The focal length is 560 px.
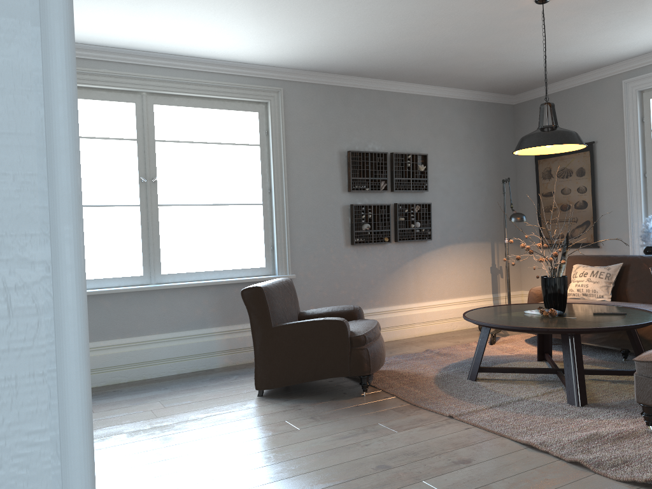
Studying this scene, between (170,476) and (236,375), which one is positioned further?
(236,375)

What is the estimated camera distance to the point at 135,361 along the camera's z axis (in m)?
4.68

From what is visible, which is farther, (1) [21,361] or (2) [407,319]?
(2) [407,319]

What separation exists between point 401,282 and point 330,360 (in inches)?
93.2

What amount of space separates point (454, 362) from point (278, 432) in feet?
6.44

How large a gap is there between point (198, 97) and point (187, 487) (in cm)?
352

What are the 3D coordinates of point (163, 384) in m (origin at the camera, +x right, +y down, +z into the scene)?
(-1.29, 1.15, 4.49)

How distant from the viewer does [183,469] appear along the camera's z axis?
2773mm

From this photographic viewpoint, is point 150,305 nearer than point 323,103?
Yes

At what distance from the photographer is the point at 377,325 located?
14.0 feet

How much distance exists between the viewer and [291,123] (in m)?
5.47

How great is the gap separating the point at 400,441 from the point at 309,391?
3.91ft

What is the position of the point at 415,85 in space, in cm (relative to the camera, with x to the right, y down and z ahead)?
(97, -169, 614)

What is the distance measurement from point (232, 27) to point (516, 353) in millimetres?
3617

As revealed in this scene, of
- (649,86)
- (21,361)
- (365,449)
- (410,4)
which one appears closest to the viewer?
(21,361)

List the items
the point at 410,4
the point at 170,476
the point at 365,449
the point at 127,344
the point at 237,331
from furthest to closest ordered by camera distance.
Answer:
1. the point at 237,331
2. the point at 127,344
3. the point at 410,4
4. the point at 365,449
5. the point at 170,476

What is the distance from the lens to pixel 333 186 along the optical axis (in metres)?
5.68

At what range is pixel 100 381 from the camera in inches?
179

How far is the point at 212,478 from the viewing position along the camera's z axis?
8.70 ft

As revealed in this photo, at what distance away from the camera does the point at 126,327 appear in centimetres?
469

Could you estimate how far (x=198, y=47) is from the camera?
469 centimetres

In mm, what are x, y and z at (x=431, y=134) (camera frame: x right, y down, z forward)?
(1179, -1195, 6316)

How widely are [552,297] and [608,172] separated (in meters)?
2.59
